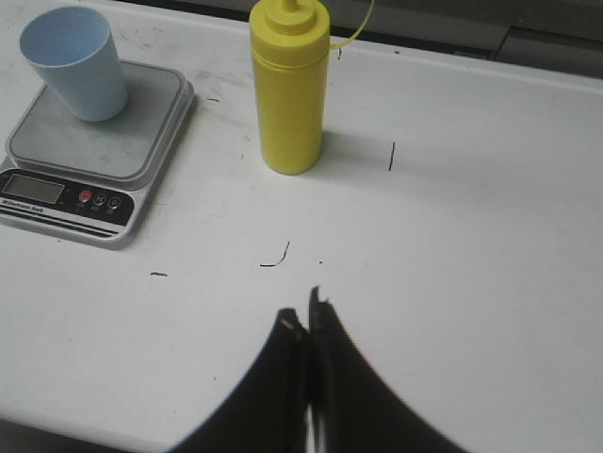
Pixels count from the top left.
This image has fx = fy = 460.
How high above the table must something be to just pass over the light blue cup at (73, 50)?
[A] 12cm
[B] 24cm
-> [A] 12cm
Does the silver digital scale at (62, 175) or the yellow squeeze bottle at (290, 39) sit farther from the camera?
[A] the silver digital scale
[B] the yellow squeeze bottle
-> [A] the silver digital scale
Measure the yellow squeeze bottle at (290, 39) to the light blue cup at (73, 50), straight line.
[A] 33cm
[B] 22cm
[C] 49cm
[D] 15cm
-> [B] 22cm
